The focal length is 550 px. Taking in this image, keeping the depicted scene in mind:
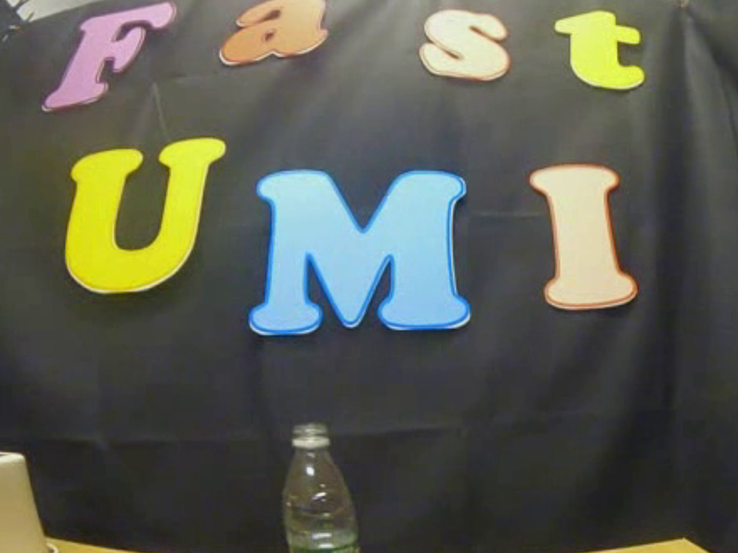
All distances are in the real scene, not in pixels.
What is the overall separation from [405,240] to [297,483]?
21.11 inches

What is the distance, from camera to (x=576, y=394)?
0.78 m

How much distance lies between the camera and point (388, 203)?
900mm

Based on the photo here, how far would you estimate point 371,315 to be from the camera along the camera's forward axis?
84.6cm

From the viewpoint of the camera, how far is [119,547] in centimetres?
76.2

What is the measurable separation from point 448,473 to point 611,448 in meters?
0.26

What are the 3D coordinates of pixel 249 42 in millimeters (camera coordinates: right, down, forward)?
(-292, -553, 1039)

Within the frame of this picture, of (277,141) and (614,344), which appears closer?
(614,344)

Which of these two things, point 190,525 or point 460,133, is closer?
point 190,525

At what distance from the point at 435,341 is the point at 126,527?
63.4 cm

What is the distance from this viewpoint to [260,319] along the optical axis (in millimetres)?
858

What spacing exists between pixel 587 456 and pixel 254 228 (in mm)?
680

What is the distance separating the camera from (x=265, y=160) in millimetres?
942

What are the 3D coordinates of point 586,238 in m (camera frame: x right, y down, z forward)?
(0.346, -0.077, 0.845)

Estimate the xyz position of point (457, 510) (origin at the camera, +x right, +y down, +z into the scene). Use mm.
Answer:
(115, 399, 750)

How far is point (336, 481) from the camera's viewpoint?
1.428 feet

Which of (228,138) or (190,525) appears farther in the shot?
(228,138)

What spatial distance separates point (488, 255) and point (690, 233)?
0.35 metres

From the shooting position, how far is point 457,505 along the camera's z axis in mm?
753

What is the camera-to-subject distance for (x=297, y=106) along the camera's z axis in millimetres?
974

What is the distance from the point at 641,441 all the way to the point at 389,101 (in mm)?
802
